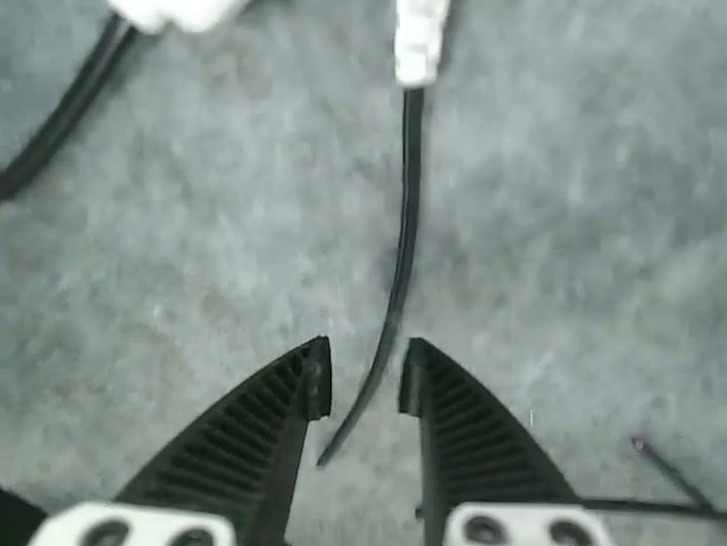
What's the depth to point (300,50)?
a: 11.4 centimetres b: 32.9 centimetres c: 19.4 centimetres d: 55.8 centimetres
a
Is point (702,192) in front of point (122,350), as seen from the camera?
a: No b: Yes
b
Check whether the distance from the camera to the plug near (417,47) exceeds 7 centimetres.
a: No b: Yes
b
Looking at this photo, is point (471,166) farther from the camera than point (375,452)?
a: No b: Yes
a
Give me the range from the camera to point (207,49).
a: 16.5 centimetres b: 8.0 centimetres c: 11.5 centimetres
c
